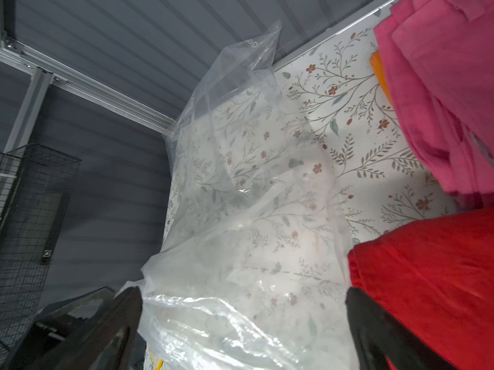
Let me know the depth of the red cloth at pixel [457, 274]. A rough figure will do.
Answer: In this image, the depth of the red cloth at pixel [457, 274] is roughly 15 cm.
How far apart sideways are the gripper tips and the red cloth at pixel [457, 274], and in what direction? A rough figure will do.
Answer: To be in line with the red cloth at pixel [457, 274], the fingertips should slide 15 cm right.
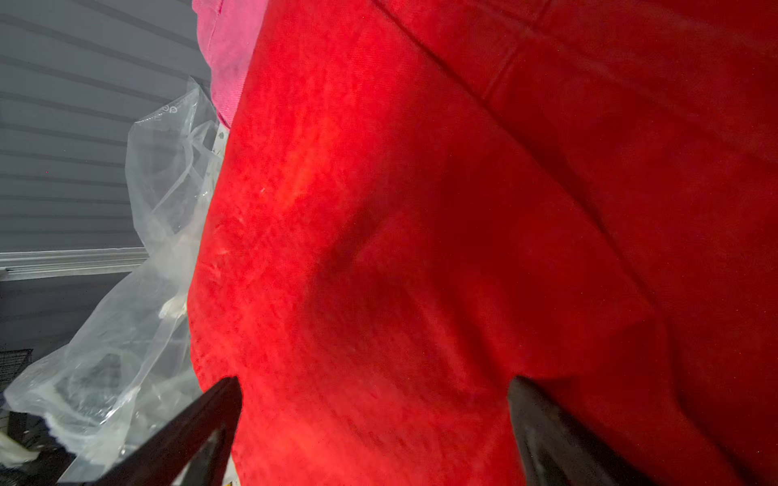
Let me know the depth of the red cloth at pixel [419, 199]. A rough figure will do.
Answer: In this image, the depth of the red cloth at pixel [419, 199] is roughly 10 cm.
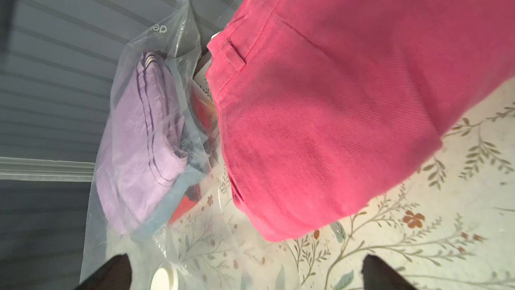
Let me know the depth of the deep pink-red garment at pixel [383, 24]. A rough figure will do.
Answer: In this image, the depth of the deep pink-red garment is roughly 16 cm.
